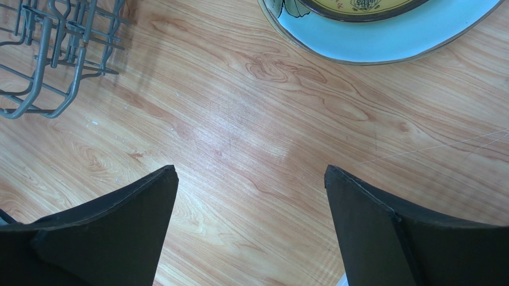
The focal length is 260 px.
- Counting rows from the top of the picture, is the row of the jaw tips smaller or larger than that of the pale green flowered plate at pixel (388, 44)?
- Larger
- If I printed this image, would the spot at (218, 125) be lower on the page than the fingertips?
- No
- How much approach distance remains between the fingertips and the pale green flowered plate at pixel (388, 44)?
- 10.2 cm
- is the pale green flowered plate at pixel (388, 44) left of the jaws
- No
